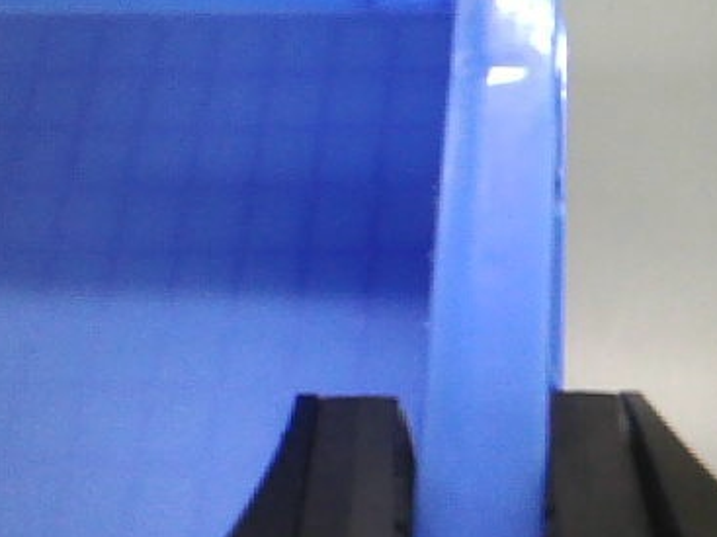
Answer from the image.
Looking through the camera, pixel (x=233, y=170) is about 0.32 m away.
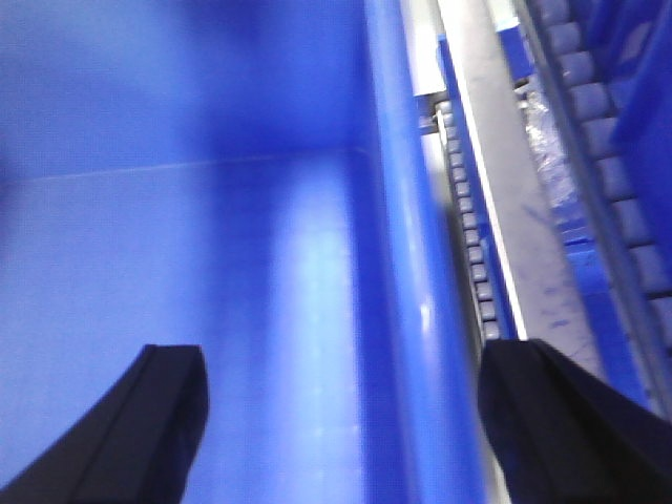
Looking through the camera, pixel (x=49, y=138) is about 0.36 m away.
